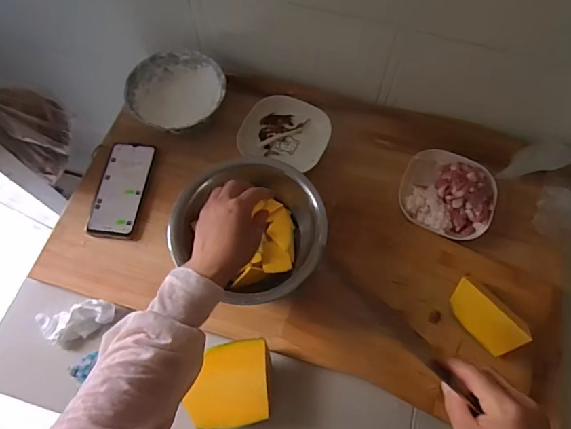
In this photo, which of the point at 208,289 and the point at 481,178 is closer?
the point at 208,289

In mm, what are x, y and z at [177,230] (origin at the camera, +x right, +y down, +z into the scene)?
(-147, 22, 576)

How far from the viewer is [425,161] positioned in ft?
2.194

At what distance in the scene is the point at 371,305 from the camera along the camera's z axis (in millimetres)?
567

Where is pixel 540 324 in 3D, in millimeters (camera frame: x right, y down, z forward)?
(351, 152, 561)

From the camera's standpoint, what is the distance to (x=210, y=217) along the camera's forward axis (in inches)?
18.48

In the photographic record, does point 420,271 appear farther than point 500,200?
No

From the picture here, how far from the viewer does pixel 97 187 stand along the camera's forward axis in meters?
0.672

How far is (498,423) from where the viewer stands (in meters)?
0.352

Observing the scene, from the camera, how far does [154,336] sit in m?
0.386

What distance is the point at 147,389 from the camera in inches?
14.19

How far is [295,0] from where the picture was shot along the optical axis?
1.114 m

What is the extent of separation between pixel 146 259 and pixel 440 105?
0.968 metres

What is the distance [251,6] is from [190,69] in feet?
1.504

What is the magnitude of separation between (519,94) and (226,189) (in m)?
0.936

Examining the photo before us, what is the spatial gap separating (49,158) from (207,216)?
1.362 ft

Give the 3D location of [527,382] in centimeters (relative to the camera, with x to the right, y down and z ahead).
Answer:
(32.4, 22.5, 55.0)

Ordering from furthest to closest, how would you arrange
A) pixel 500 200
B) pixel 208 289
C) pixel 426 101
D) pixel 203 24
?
pixel 426 101 > pixel 203 24 > pixel 500 200 > pixel 208 289

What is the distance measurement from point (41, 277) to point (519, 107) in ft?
3.736

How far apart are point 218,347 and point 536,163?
0.559m

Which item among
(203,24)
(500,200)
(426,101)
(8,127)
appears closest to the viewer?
(8,127)

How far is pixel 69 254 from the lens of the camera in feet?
2.077

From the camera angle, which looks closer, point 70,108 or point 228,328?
point 228,328
